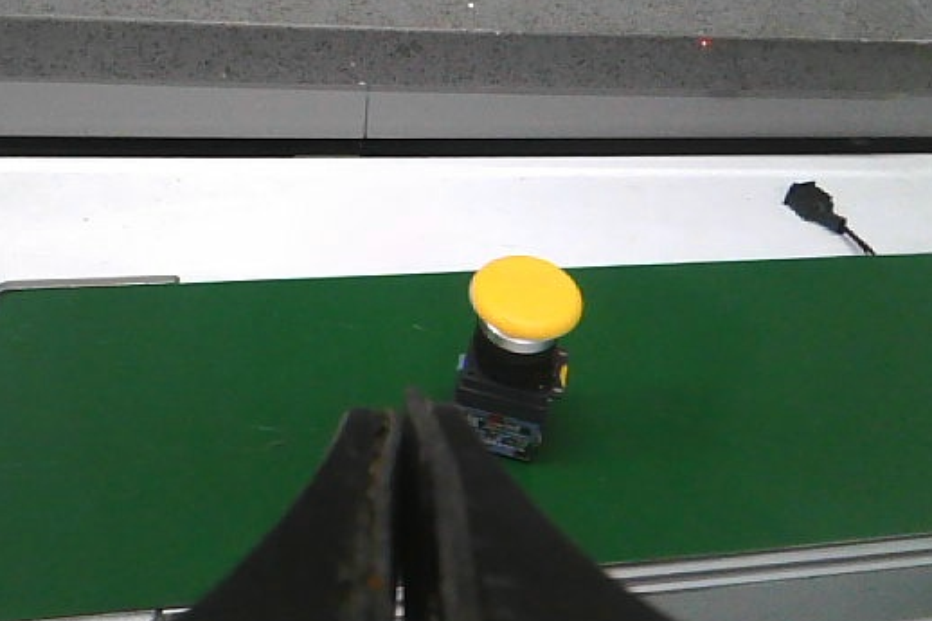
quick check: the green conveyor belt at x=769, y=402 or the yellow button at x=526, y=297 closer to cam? The yellow button
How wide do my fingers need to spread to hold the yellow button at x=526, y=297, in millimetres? 38 mm
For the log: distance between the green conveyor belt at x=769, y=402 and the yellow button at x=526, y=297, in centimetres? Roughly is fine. 14 cm
